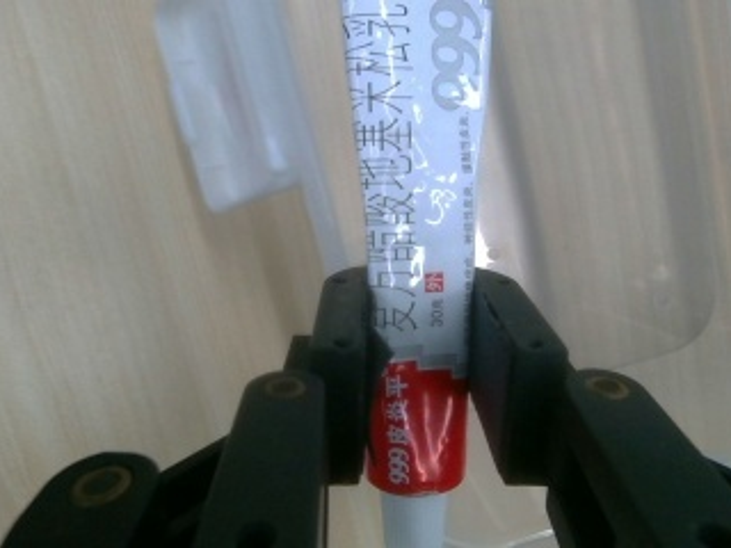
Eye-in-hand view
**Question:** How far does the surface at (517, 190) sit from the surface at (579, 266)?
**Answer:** 4.9 centimetres

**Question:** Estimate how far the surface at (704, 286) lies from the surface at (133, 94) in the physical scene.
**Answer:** 28.3 centimetres

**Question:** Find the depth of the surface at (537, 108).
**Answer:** 22.4 centimetres

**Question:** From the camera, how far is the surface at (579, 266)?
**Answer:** 23.8 centimetres

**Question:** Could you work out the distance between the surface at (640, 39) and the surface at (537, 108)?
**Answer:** 5.6 centimetres

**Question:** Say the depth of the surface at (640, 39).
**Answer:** 22.3 centimetres

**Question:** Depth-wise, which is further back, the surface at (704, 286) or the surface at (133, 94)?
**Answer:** The surface at (704, 286)

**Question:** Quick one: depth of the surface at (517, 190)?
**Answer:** 22.9 centimetres

